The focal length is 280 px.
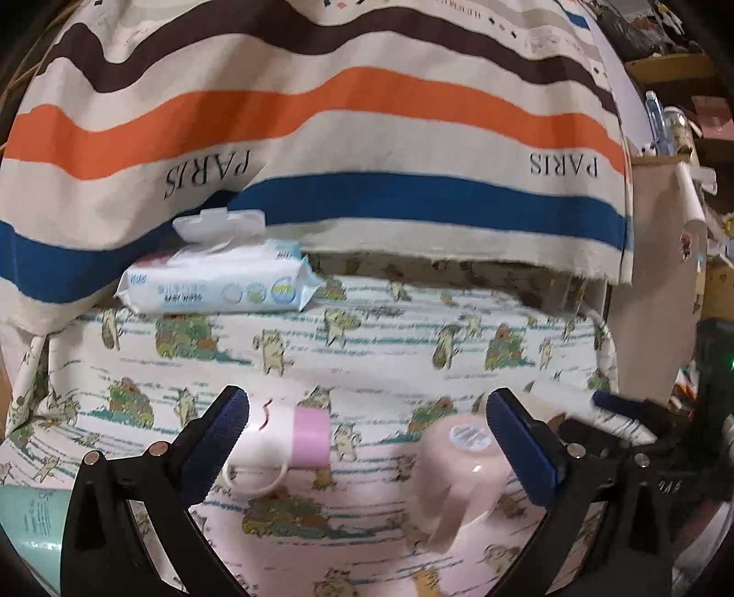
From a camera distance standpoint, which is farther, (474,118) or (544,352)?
(544,352)

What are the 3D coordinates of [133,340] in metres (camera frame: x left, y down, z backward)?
(0.254, 0.037, -0.230)

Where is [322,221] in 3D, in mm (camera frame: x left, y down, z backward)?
(54, -108, -344)

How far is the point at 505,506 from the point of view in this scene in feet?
0.663

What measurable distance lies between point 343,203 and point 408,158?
0.334 feet

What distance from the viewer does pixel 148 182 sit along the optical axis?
0.181 m

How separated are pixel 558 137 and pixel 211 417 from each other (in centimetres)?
51.8

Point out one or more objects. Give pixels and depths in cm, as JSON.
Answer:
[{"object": "striped cloth", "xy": [367, 137], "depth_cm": 29.5}, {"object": "wipes pack", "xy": [220, 285], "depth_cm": 23.8}]

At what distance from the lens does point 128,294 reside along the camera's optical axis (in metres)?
0.209

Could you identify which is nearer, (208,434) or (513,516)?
(208,434)

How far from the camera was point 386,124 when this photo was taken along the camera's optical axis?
293mm

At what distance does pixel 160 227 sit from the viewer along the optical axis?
0.233 m

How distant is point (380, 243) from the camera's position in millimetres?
359

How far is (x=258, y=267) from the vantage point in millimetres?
251

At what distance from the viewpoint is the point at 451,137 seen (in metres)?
0.308

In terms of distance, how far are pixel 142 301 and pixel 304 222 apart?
21.3 centimetres

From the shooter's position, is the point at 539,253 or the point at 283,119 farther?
the point at 539,253

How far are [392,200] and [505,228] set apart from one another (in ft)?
0.561
